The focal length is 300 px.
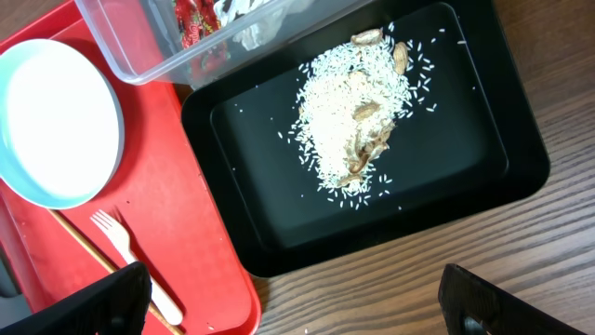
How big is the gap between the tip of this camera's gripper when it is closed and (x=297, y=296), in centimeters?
24.9

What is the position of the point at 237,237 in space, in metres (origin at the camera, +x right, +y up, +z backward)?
(-0.056, -0.069, -0.294)

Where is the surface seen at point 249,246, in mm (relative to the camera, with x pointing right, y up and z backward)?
(-45, -80, -304)

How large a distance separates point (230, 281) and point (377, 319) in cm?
16.1

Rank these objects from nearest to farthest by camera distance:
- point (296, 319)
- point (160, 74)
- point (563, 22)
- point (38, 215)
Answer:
1. point (160, 74)
2. point (563, 22)
3. point (296, 319)
4. point (38, 215)

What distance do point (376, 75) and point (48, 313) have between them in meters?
0.27

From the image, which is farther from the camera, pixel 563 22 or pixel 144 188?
pixel 144 188

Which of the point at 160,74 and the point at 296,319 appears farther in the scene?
the point at 296,319

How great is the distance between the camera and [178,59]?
202 mm

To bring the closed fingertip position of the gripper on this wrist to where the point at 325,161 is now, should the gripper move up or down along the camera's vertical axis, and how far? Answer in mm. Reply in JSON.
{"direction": "up", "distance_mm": 40}

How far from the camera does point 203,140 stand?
0.29 metres

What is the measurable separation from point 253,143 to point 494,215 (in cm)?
23.6

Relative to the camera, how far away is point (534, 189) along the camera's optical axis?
235mm

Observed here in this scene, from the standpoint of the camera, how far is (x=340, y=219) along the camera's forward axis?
300 mm

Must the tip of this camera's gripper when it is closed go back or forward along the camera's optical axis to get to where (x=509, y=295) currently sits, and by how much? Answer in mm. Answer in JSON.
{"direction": "back", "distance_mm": 25}

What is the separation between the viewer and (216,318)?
0.34 meters

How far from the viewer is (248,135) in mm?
306

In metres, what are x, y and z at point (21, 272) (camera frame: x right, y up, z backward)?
(-0.345, -0.133, -0.378)

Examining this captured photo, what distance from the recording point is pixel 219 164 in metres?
0.30

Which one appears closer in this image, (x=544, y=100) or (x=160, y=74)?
(x=160, y=74)

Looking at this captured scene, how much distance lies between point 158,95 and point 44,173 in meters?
0.18

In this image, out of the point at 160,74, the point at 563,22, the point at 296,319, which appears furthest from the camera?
the point at 296,319

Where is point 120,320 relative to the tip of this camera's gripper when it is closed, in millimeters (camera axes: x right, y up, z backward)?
(-47, -6, 14)

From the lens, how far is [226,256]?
32.9 centimetres

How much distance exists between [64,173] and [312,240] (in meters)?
0.30

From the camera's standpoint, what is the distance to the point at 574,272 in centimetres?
26.6

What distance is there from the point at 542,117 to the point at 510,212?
0.09 m
